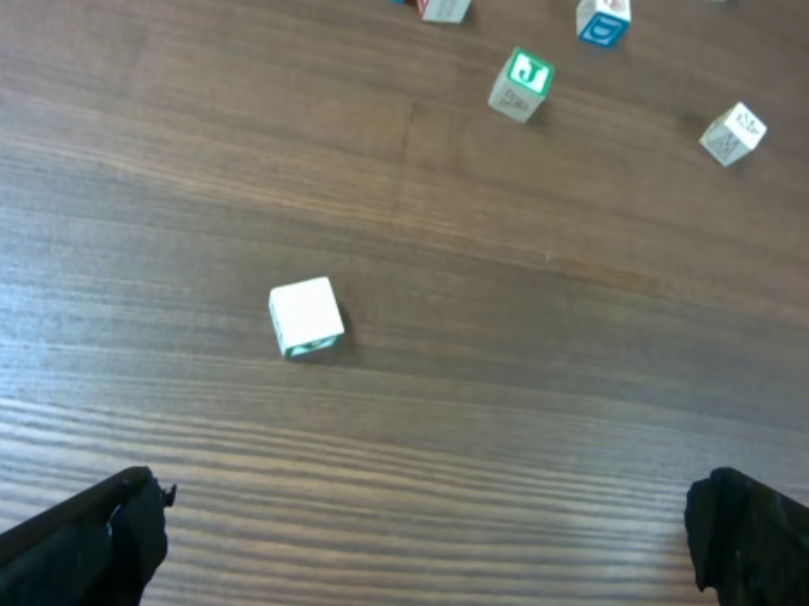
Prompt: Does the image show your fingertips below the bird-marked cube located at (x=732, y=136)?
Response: Yes.

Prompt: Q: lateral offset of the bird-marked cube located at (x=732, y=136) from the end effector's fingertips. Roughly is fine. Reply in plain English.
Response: The lateral offset of the bird-marked cube located at (x=732, y=136) from the gripper fingertips is 0.22 meters to the right.

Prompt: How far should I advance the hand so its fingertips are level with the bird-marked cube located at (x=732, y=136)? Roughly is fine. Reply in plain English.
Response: In the gripper's forward direction, the gap from the tips to the bird-marked cube located at (x=732, y=136) measures 0.36 meters.

